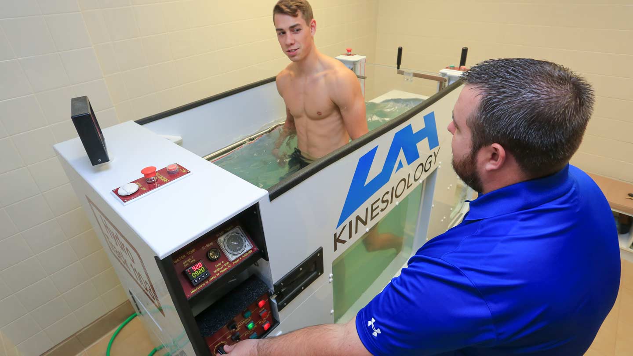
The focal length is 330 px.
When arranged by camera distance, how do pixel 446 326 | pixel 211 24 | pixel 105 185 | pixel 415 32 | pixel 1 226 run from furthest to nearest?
pixel 415 32 → pixel 211 24 → pixel 1 226 → pixel 105 185 → pixel 446 326

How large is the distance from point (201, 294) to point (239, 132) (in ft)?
4.33

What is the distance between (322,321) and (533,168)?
1.09m

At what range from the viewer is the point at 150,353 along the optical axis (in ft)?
6.33

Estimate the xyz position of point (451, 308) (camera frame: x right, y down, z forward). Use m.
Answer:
(0.27, 0.27, 0.68)

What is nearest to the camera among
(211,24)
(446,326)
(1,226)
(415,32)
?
(446,326)

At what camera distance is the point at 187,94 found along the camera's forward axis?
2234 mm

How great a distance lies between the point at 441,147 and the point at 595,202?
3.65 feet

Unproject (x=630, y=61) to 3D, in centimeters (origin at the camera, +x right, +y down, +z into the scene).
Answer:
(230, -86, 246)

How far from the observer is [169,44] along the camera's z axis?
206 cm

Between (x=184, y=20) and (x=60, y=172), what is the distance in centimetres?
113

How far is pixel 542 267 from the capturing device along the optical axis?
2.18ft

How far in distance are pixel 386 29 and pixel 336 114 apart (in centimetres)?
227

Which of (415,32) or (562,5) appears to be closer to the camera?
(562,5)

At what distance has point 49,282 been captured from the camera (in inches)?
69.9

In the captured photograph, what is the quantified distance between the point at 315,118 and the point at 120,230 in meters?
1.16

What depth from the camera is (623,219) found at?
2.52 m

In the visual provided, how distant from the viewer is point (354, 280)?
1.74 meters

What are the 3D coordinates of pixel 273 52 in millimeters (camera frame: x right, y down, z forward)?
(-341, -994, 2662)

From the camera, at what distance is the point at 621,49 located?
2461 millimetres

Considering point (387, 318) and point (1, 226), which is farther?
point (1, 226)

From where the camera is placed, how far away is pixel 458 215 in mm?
2646

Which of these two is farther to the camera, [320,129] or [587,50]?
[587,50]
